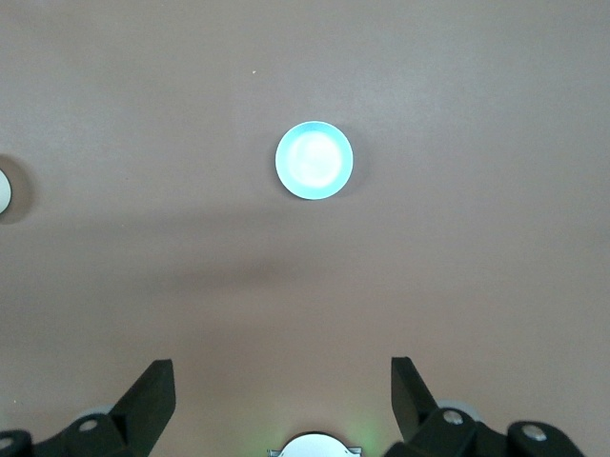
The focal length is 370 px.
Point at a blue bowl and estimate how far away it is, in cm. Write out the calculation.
Position in the image: (313, 160)
Opposite edges: (274, 160), (353, 160)
Span in pixels = 353 − 274 = 79 px
True span ≈ 12.6 cm
Depth = focal length × true span ÷ span in pixels = 370 × 12.6 ÷ 79 = 59.0 cm
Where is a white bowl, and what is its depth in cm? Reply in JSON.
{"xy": [4, 190], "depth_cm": 62.1}
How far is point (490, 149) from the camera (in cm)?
59.9
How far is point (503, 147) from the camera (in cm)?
59.7
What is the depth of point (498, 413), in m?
0.70
